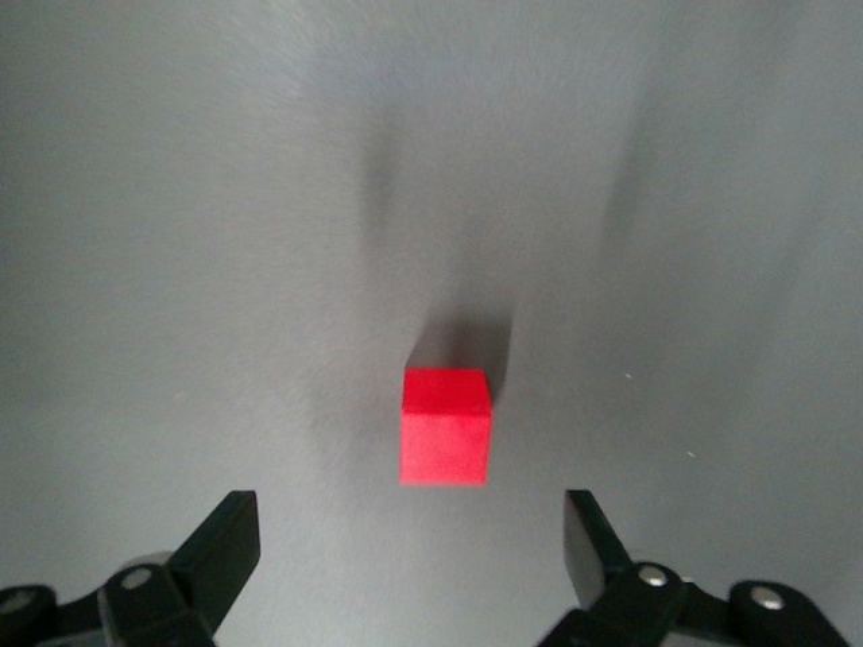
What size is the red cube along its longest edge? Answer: 2 inches
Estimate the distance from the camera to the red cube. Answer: 8 inches
